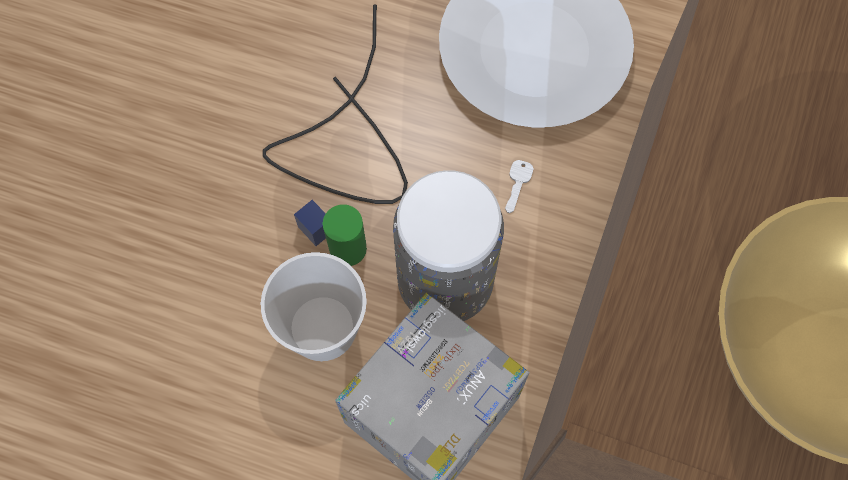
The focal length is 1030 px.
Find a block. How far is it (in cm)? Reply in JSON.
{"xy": [311, 222], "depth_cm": 89.3}
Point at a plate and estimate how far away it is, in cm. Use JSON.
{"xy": [536, 57], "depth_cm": 98.0}
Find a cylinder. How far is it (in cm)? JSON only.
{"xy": [345, 233], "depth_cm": 85.5}
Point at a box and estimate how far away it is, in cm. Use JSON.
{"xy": [431, 393], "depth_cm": 77.3}
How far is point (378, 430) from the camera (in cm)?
76.3
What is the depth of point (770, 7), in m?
0.68
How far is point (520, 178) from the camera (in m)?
0.94
